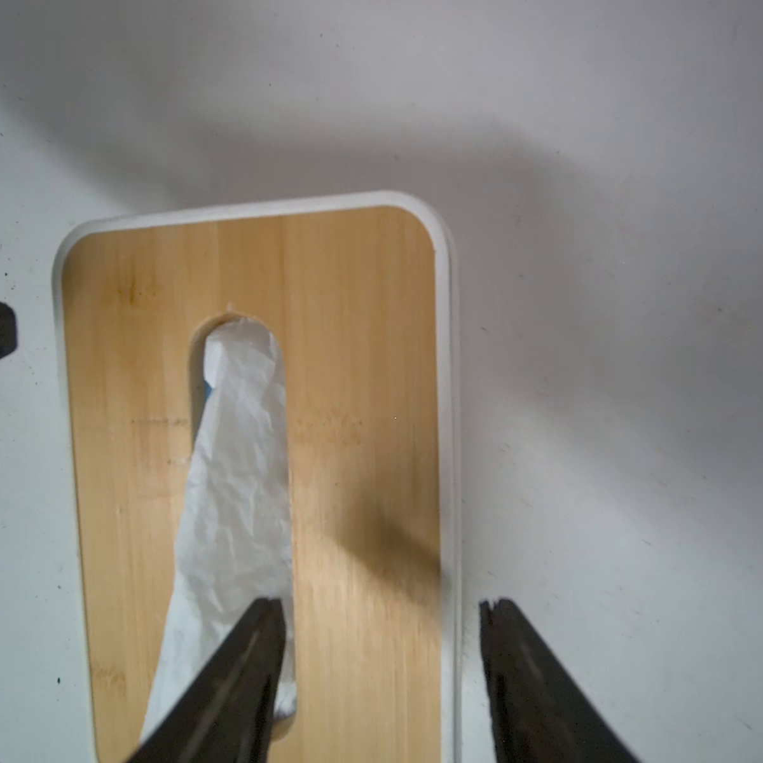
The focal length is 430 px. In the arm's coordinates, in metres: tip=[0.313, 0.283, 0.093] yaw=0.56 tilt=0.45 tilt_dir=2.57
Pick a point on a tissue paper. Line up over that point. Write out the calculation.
Tissue paper: at (233, 538)
Going straight down, the gripper lands at: (393, 575)
Gap right in the picture ≈ -0.043 m
Gap up in the picture ≈ 0.008 m
Picture right, in the arm's axes = (cos(yaw), sin(yaw)) = (cos(0.56), sin(0.56)) = (0.847, 0.531)
Picture up, in the arm's axes = (-sin(yaw), cos(yaw)) = (-0.531, 0.847)
Move = gap right * picture right + gap up * picture up = -0.043 * (0.847, 0.531) + 0.008 * (-0.531, 0.847) = (-0.041, -0.016) m
Goal = tip + move = (0.313, 0.283) + (-0.041, -0.016) = (0.272, 0.267) m
Length of the move = sqrt((-0.041)^2 + (-0.016)^2) = 0.044 m
Already lined up (within 0.02 m)? 0.044 >= 0.02, so no
